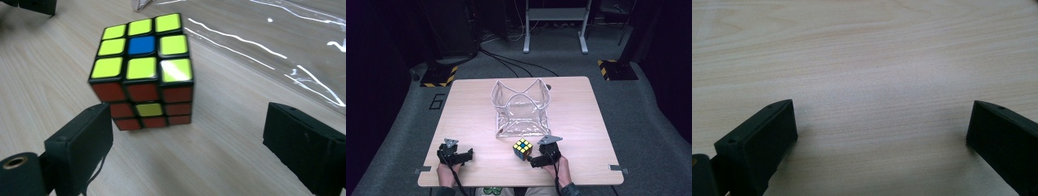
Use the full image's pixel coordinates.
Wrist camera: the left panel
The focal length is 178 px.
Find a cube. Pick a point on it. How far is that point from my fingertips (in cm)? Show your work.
Where the fingertips would meet: pixel (186, 108), depth ≈ 11.2 cm
Cube: pixel (143, 69), depth ≈ 9.7 cm
Ahead = object depth − fingertip depth = 9.7 − 11.2 = -1.5 cm
Right of the fingertips ≈ -2.5 cm
Down from the fingertips ≈ -2.2 cm
Straight-line distance = √(ahead² + right² + down²) = √((-1.5)² + (-2.5)² + (-2.2)²) = 3.7 cm
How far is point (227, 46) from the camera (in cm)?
17.6
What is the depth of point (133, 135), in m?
0.141
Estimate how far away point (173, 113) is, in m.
0.120
